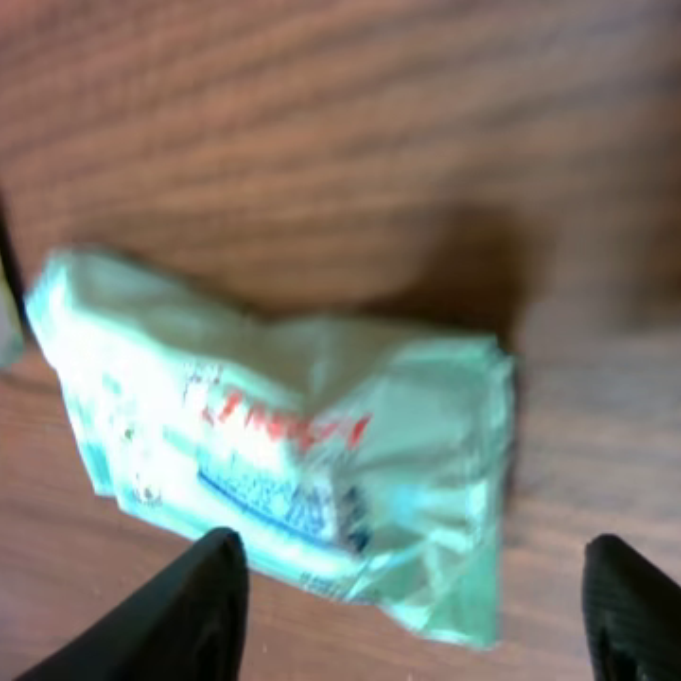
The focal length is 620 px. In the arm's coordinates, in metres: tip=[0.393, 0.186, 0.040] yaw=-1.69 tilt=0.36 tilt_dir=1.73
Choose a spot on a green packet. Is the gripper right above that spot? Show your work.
Green packet: pixel (307, 432)
Spot straight below the gripper: (470, 470)
Error right in the picture ~ -0.026 m
Error up in the picture ~ 0.010 m
Picture right, in the arm's axes = (cos(yaw), sin(yaw)) = (cos(-1.69), sin(-1.69)) = (-0.119, -0.993)
Picture up, in the arm's axes = (-sin(yaw), cos(yaw)) = (0.993, -0.119)
Move = error right * picture right + error up * picture up = -0.026 * (-0.119, -0.993) + 0.010 * (0.993, -0.119) = (0.013, 0.025) m
Goal = tip + move = (0.393, 0.186) + (0.013, 0.025) = (0.406, 0.211) m
Distance to move = sqrt(0.013**2 + 0.025**2) = 0.028 m
Lined up (within 0.02 m)? 0.028 >= 0.02, so no
